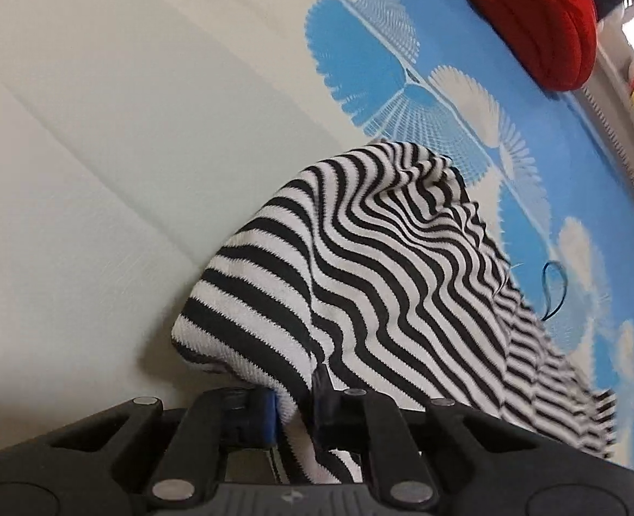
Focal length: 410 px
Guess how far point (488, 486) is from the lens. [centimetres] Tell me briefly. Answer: Point (488, 486) has a depth from the camera of 5.7 cm.
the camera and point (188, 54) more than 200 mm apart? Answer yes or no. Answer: Yes
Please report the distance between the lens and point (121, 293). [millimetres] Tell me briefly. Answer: The distance from the camera to point (121, 293) is 197 mm.
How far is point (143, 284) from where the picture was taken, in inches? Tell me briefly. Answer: From the lens, point (143, 284) is about 8.1 in away.
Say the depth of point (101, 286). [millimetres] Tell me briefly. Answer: Point (101, 286) has a depth from the camera of 191 mm.
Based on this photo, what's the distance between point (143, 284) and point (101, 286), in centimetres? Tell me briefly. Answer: The straight-line distance between point (143, 284) and point (101, 286) is 2.4 cm.
